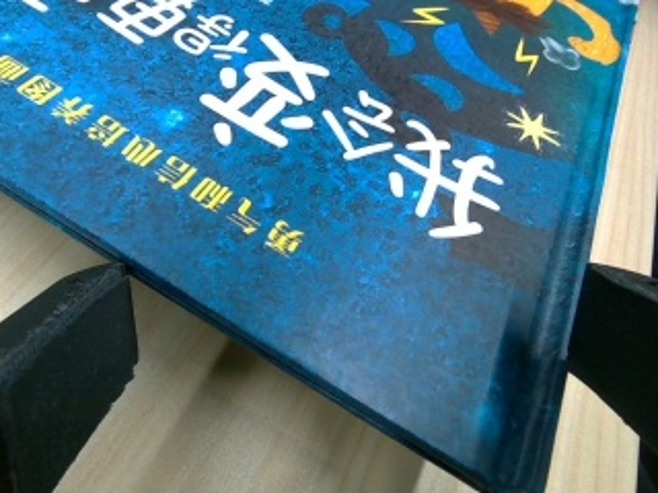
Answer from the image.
(1) how much behind the point at (64, 315) is the point at (634, 155)
Solution: 153 mm
(2) how much behind the point at (103, 385) is the point at (120, 198)
Solution: 23 mm
(3) how much behind the point at (35, 175) is the point at (241, 29)
Solution: 61 mm
